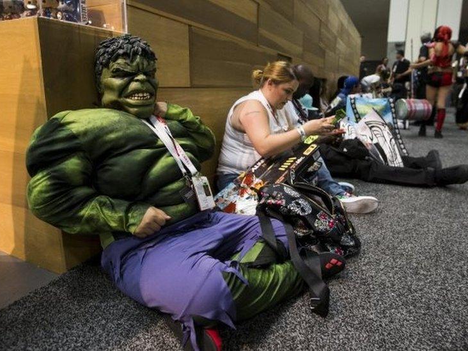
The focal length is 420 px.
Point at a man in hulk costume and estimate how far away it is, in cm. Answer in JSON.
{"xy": [151, 204], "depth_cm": 144.5}
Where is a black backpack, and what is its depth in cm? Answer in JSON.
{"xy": [308, 231], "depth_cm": 168.2}
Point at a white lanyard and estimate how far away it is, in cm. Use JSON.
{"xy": [172, 146], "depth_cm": 149.9}
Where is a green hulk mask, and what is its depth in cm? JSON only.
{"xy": [126, 75], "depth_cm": 144.1}
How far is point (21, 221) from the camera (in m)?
1.669
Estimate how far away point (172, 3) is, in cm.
197.4
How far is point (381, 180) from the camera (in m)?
2.946
